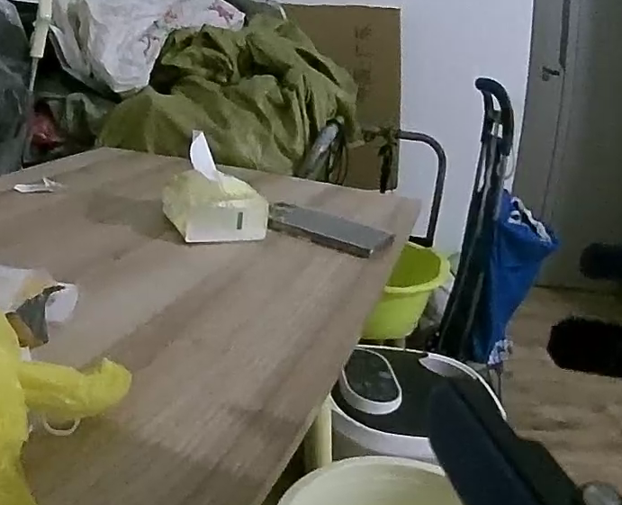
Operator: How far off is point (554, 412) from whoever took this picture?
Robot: ~1.728 m
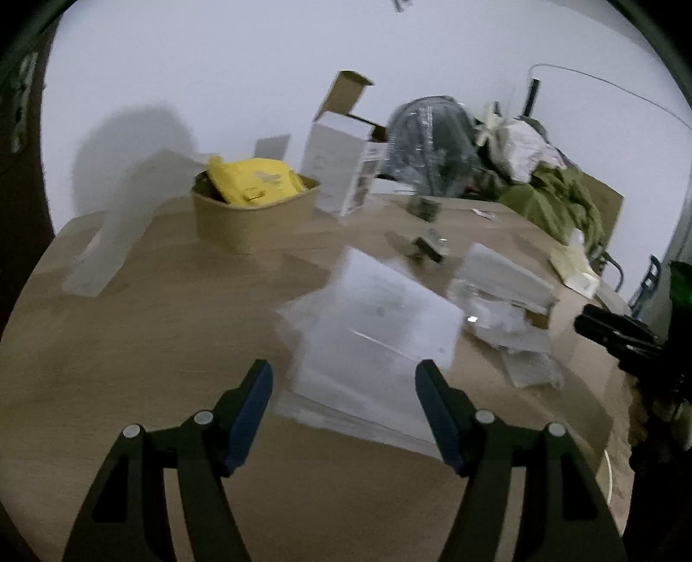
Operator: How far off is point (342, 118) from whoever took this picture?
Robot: ~0.331 m
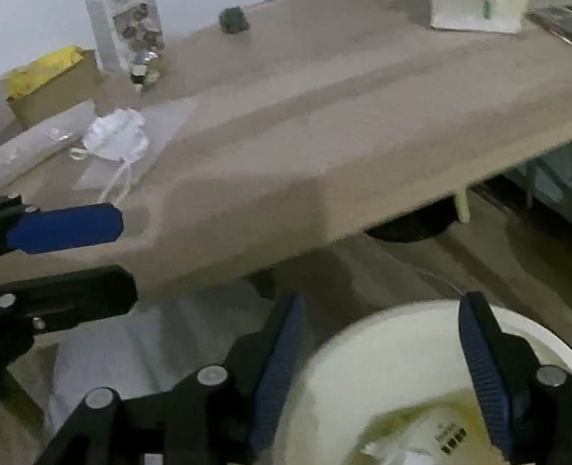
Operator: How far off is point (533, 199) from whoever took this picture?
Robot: ~1.094 m
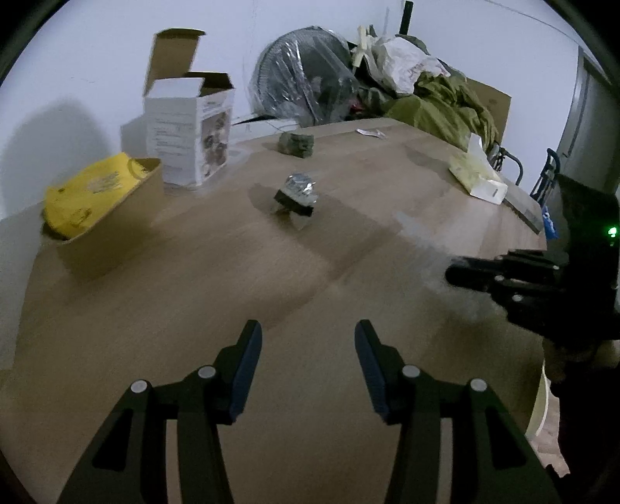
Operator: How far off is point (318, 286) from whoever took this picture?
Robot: ~0.205 m
